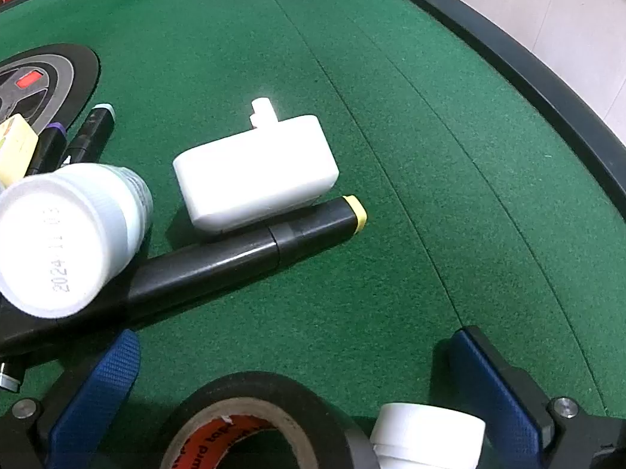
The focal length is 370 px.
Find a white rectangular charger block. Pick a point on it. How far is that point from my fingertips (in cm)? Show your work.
Where the fingertips would meet: at (297, 320), depth ~ 12.9 cm
White rectangular charger block: at (255, 176), depth ~ 11.4 cm
Forward = object depth - fingertip depth = 11.4 - 12.9 = -1.5 cm
Right of the fingertips ~ -1.3 cm
Down from the fingertips ~ -5.0 cm
Total distance = sqrt(forward**2 + right**2 + down**2) = sqrt((-1.5)**2 + (-1.3)**2 + (-5.0)**2) = 5.4 cm
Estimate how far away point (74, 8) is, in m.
0.324
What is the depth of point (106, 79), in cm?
21.0
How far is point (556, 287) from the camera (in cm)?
12.1
